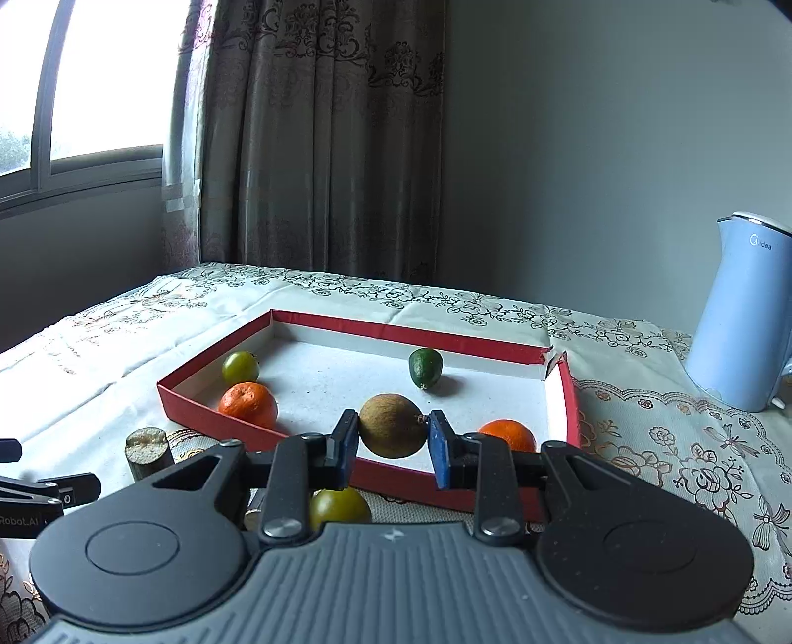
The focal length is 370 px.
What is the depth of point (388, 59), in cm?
97.6
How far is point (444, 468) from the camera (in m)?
0.095
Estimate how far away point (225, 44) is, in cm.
58.4
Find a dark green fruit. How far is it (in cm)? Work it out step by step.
Position in the image: (424, 360)
Edge pixels: (424, 348), (428, 388)
Span in the image = √((428 - 424)² + (388 - 348)²) = 40 px
Real span ≈ 3.7 cm
Depth = focal length · real span / span in the image = 370 · 3.7 / 40 = 34.2 cm
